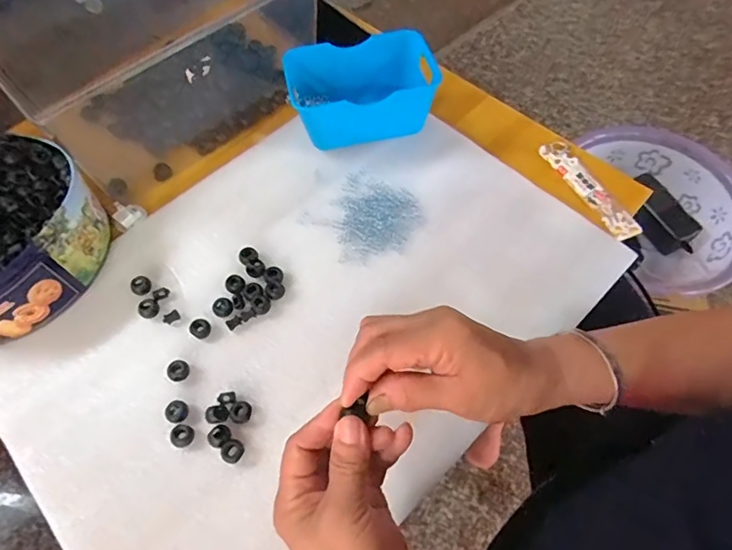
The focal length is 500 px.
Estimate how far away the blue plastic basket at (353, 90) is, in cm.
52.7
